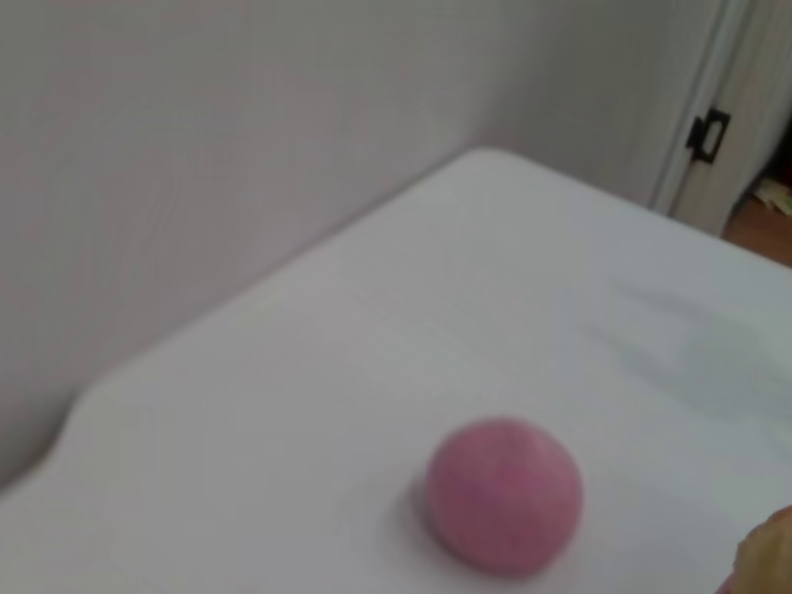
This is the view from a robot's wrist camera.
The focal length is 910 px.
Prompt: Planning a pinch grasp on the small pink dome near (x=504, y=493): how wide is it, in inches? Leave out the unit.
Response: 2.6

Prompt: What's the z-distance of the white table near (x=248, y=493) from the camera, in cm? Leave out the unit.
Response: 38.8

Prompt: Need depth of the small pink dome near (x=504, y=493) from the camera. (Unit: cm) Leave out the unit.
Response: 35.5

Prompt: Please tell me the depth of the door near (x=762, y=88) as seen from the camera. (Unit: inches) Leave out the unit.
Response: 79.7

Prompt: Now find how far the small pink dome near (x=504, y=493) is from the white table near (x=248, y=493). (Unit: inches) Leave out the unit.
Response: 4.4

